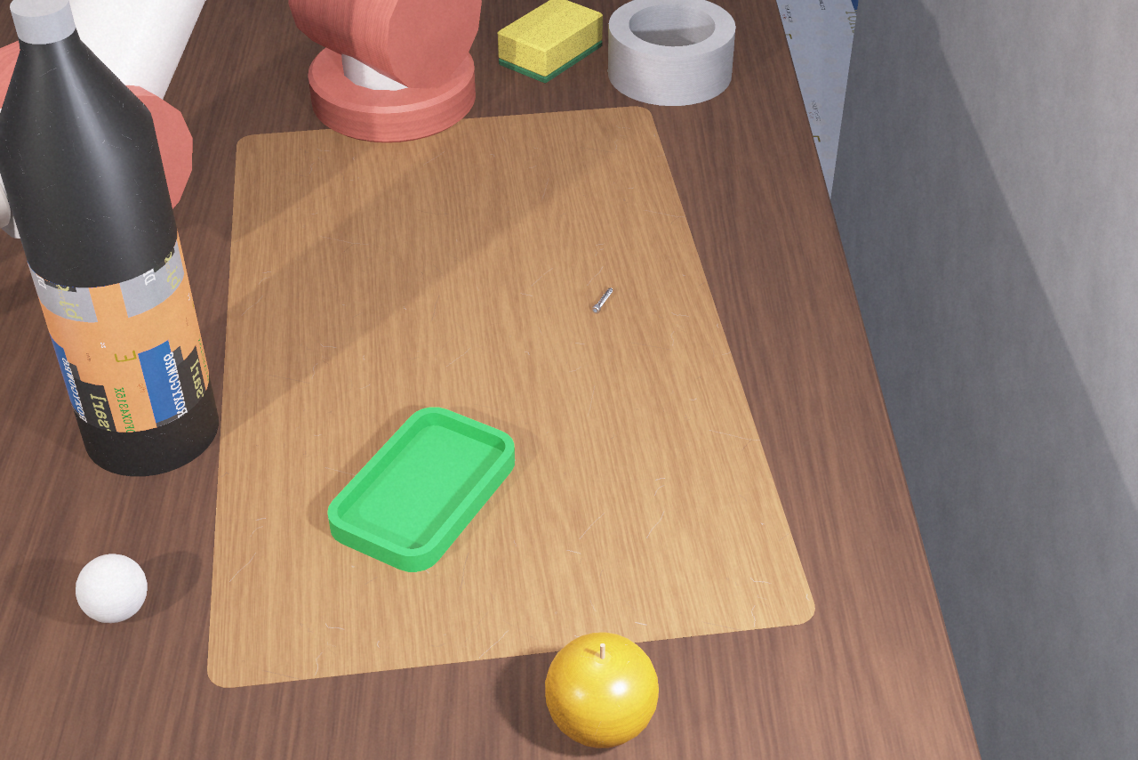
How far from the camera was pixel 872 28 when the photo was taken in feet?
6.560

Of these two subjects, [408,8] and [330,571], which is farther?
[408,8]

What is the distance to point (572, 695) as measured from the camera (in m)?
0.768

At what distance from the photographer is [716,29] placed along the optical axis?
1.289 meters

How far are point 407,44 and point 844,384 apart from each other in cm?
45.3

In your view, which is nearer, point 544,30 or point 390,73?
point 390,73

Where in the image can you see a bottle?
(103,250)

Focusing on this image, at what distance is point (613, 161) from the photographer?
4.009ft

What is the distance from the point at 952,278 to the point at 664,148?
0.530m

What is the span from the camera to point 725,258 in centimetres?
112.4

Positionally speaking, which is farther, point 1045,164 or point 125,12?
point 1045,164

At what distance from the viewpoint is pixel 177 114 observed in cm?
101.7

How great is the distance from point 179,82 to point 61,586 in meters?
0.585

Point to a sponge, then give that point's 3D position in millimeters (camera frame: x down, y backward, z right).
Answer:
(549, 39), at (-301, -1305, -17)

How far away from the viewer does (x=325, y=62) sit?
127.4cm

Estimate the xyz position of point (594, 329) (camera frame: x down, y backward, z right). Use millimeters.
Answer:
(-36, -1061, 18)

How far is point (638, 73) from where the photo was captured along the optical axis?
1.275 meters

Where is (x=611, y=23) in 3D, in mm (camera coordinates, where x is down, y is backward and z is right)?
(-313, -1298, 37)

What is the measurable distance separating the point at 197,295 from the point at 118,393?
0.656 feet
